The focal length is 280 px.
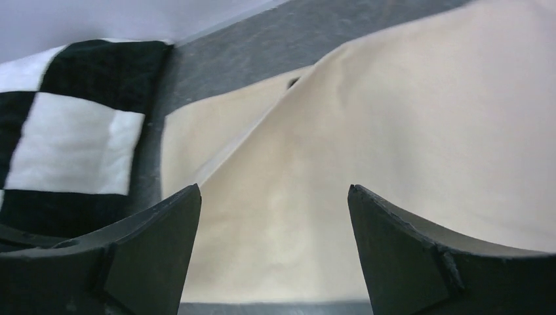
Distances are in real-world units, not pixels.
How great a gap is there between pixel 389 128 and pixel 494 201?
13.0cm

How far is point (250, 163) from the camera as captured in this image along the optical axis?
41.6cm

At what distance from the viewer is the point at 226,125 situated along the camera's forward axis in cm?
45.1

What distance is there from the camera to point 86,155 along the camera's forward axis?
0.426 metres

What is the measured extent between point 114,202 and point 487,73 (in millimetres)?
528

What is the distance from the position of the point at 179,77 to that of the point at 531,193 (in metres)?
0.531

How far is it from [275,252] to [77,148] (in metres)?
0.329

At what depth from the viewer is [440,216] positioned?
0.982ft

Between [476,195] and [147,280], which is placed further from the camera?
[476,195]

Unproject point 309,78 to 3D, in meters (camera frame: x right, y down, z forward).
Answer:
(0.048, -0.114, 0.405)

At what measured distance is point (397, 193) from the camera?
1.059 ft

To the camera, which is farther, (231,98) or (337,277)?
(231,98)

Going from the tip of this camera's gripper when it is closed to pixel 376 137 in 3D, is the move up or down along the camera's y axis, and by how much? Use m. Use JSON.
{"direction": "up", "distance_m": 0.043}

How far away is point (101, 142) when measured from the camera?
0.445 meters

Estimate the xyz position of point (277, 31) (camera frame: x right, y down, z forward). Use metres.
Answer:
(0.001, -0.205, 0.455)

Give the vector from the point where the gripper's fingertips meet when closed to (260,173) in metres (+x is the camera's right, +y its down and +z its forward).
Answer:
(-0.021, 0.005, 0.255)

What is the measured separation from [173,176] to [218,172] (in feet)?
0.299

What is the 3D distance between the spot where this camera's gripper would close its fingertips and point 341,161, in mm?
226

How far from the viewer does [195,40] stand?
21.01 inches

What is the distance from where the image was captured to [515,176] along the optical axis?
28.1 cm

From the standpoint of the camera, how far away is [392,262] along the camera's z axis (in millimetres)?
93

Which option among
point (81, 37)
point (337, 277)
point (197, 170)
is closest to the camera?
point (337, 277)

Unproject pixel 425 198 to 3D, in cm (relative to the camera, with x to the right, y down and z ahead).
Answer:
(16.4, 4.4, 30.9)

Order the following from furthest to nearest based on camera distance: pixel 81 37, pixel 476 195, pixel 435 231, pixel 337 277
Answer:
pixel 81 37, pixel 337 277, pixel 476 195, pixel 435 231

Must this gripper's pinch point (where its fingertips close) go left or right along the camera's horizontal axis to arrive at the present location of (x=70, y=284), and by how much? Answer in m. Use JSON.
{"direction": "left", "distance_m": 0.040}

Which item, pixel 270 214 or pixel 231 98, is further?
pixel 231 98
